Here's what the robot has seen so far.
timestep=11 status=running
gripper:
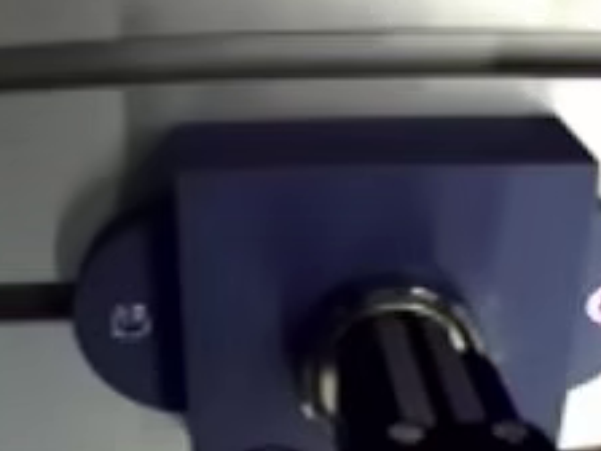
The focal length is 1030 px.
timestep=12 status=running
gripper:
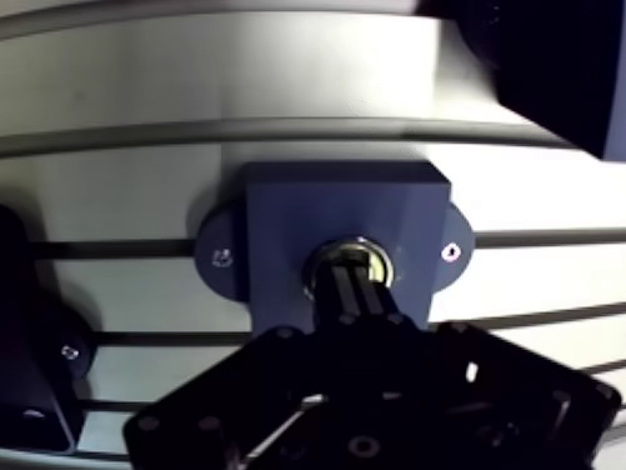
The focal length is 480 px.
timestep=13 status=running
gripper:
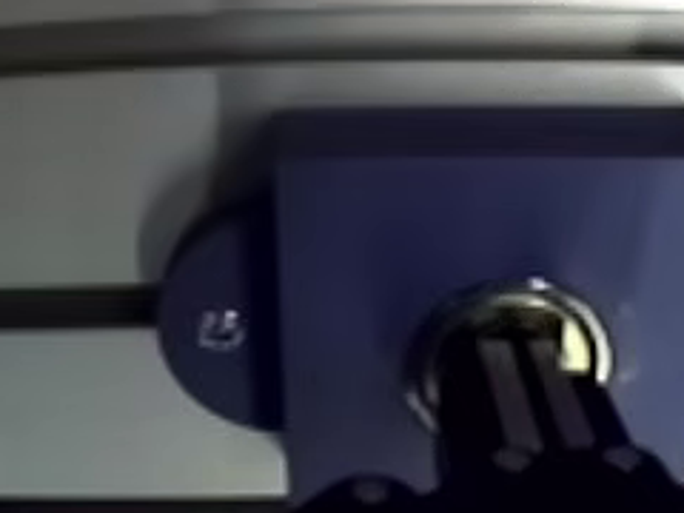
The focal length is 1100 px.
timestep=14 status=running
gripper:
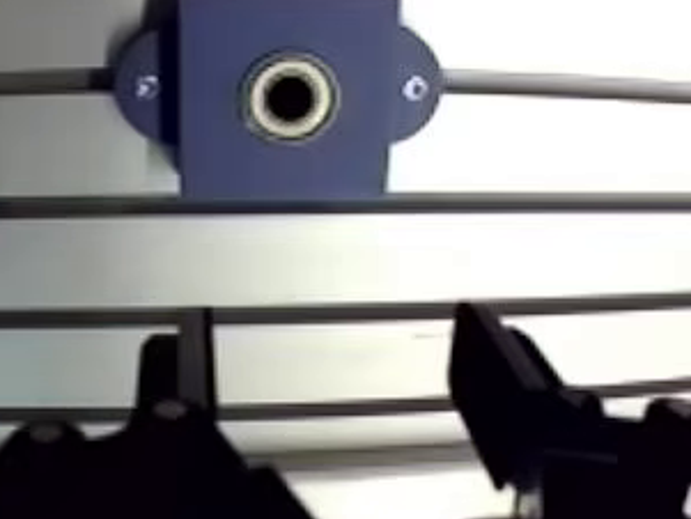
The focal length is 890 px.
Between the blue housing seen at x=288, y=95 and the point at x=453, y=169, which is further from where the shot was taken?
The point at x=453, y=169
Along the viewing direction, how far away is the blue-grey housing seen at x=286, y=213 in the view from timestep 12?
169 mm
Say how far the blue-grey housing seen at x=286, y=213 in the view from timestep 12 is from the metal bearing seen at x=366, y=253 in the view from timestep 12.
33 mm
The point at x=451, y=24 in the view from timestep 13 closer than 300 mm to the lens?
Yes
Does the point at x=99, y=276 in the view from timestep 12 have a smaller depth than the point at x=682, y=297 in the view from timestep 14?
Yes
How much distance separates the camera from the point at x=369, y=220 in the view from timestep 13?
169 mm
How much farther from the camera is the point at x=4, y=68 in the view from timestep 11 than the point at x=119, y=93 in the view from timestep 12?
28 mm
